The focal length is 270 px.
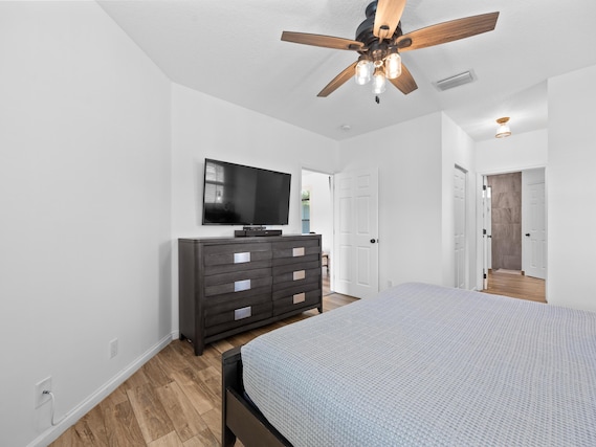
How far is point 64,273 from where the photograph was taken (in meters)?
1.55

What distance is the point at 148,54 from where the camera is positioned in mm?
2270

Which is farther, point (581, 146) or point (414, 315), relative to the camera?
point (581, 146)

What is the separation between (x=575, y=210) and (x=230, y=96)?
11.9 ft

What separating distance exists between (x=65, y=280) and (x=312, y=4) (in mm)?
2251

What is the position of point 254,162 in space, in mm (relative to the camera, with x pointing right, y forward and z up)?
(-551, 3372, 767)

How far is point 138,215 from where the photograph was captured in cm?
219

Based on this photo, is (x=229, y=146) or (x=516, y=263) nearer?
(x=229, y=146)

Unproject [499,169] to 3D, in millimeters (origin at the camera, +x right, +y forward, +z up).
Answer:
(3234, 4225, 874)

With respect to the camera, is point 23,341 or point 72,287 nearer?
point 23,341

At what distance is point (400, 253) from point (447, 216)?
2.54 ft

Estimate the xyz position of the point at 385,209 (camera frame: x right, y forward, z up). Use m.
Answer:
(1.30, 3.88, 0.20)

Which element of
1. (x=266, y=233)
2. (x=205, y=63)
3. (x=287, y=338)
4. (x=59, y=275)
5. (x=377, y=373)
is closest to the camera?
(x=377, y=373)

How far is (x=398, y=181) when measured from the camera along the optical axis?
374 centimetres

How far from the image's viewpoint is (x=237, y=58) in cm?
229

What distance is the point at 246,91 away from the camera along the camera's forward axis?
113 inches

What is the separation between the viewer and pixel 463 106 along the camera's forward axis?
315cm

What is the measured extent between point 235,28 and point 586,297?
12.3 ft

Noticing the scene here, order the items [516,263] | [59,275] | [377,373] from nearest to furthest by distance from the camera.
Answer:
[377,373]
[59,275]
[516,263]

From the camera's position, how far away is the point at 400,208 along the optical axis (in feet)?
12.2

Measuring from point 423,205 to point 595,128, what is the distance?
5.38ft

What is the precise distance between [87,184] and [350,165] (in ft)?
11.5

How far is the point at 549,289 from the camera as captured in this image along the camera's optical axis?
2583 mm
